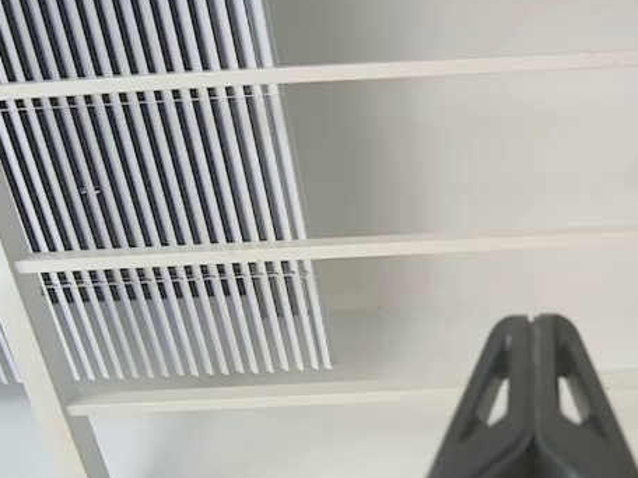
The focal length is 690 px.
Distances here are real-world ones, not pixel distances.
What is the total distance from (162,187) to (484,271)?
0.464 metres

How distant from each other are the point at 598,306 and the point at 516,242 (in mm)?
341

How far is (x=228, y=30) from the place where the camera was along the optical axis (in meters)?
0.840

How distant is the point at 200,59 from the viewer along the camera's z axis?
2.830 ft

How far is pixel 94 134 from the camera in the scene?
0.908m

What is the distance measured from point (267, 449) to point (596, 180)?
2.107 ft

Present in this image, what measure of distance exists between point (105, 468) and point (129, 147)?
47.6cm

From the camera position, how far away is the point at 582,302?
1.012 metres

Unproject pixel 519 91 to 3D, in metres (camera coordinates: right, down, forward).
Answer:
(0.282, -0.212, 0.947)

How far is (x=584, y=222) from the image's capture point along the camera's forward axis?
3.241ft

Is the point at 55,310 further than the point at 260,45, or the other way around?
the point at 55,310

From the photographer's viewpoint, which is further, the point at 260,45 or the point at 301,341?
the point at 301,341

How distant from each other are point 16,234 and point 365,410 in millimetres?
514

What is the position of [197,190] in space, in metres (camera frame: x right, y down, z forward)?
(-0.139, -0.058, 0.913)

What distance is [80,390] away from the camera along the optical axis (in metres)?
1.037

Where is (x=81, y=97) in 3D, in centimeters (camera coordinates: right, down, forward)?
(-26.0, -16.1, 89.1)

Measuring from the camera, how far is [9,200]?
0.943 metres

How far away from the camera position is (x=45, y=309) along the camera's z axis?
0.986m

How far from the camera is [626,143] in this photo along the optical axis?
0.934 m

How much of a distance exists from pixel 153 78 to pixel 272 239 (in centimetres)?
22.6
